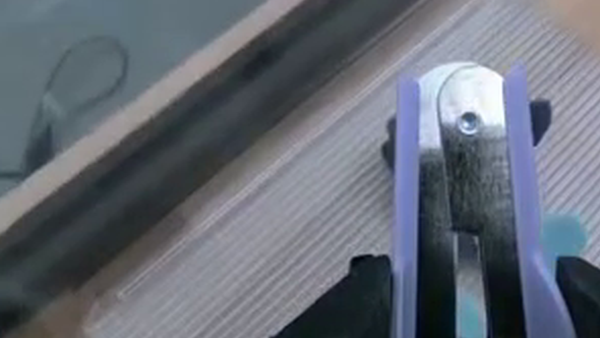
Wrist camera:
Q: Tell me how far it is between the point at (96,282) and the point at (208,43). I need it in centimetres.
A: Approx. 9.2cm.
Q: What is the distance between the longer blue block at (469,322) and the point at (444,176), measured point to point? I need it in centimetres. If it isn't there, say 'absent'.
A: absent
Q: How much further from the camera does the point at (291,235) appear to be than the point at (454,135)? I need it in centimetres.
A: Approx. 12.0cm.
